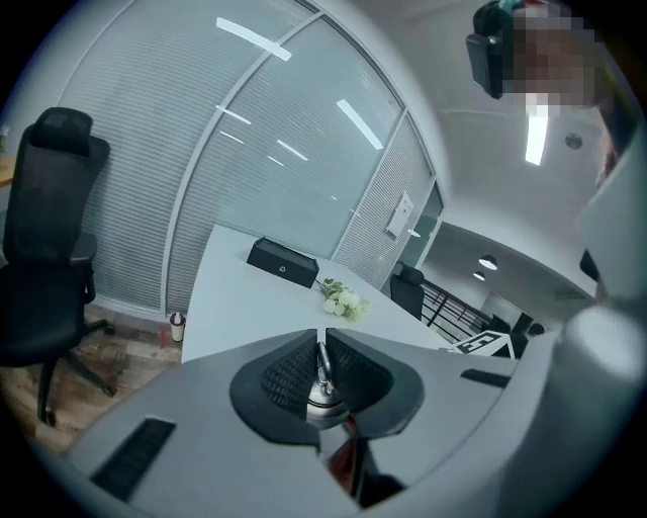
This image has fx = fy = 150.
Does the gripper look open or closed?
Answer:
Open, with a narrow gap
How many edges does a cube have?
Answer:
Twelve
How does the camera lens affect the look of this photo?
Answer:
The wide fisheye lens bends straight lines and leaves the corners dark.
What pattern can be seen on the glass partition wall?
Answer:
Thin parallel stripes, like closed blinds
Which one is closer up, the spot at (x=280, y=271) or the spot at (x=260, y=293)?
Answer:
The spot at (x=260, y=293)
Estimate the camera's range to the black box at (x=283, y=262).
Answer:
~50.2 centimetres
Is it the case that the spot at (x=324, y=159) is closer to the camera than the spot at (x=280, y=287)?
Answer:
No
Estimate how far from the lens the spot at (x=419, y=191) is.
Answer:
~164.7 centimetres
